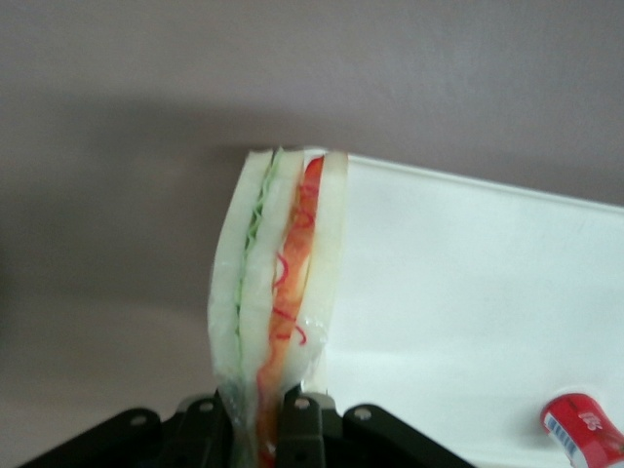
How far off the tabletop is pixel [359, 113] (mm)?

0 millimeters

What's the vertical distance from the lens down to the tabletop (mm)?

261 millimeters

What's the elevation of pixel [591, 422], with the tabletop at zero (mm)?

27 millimeters

